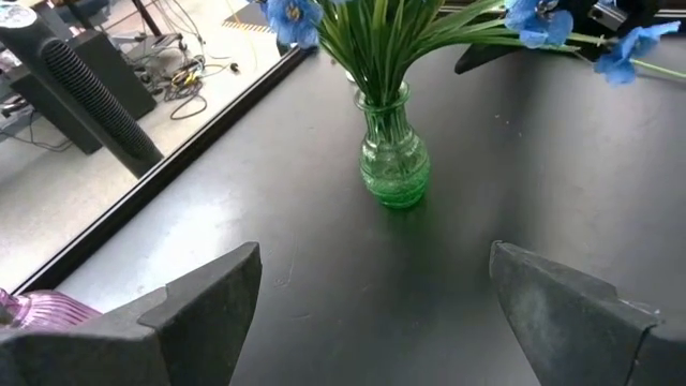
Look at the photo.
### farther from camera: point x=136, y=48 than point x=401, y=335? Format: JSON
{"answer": true}

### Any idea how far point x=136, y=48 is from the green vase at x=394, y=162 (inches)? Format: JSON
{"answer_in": 143.8}

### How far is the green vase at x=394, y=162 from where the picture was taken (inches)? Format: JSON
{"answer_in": 12.9}

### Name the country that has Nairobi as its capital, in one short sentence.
Nairobi is the capital of Kenya.

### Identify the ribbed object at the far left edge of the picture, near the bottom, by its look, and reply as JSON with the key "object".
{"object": "shiny pink-purple ribbed object"}

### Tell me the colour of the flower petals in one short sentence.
The flower petals are blue.

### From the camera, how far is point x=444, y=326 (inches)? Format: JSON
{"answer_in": 11.4}

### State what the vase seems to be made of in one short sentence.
The vase seems to be made of glass.

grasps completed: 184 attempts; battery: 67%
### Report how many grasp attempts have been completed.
184 attempts

